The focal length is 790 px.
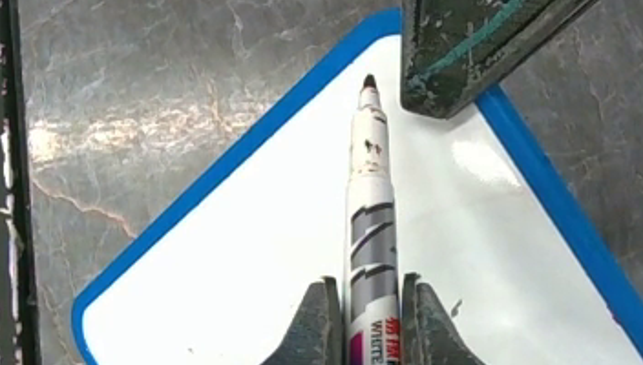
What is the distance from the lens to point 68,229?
34.9cm

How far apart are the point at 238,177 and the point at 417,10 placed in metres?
0.09

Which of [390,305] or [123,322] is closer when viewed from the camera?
[390,305]

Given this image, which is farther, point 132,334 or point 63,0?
point 63,0

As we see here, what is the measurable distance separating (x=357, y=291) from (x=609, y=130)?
0.797 ft

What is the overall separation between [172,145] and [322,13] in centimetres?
8.8

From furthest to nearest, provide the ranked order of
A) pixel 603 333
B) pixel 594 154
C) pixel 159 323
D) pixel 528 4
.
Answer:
pixel 594 154 → pixel 159 323 → pixel 603 333 → pixel 528 4

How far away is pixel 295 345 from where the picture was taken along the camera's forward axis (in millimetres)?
106

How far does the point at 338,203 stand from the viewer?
8.66 inches

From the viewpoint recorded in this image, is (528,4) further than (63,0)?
No

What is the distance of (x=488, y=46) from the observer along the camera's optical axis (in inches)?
6.51

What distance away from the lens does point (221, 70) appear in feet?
1.16

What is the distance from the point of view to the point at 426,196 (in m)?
0.20

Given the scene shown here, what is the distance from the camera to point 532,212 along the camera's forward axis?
0.18 meters

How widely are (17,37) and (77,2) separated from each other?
0.104 ft

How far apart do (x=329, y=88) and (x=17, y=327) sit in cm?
20.6

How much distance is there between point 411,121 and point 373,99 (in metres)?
0.03

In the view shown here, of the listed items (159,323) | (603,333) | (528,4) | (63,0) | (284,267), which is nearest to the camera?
(528,4)

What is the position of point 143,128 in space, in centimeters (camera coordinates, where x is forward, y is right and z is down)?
(35.2, -7.6, -2.3)

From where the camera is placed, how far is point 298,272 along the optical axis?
9.29 inches

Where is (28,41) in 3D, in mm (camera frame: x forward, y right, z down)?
(360, -128, -62)

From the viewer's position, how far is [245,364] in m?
0.26

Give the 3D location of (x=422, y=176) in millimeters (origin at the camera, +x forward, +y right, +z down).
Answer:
(200, 26, -2)
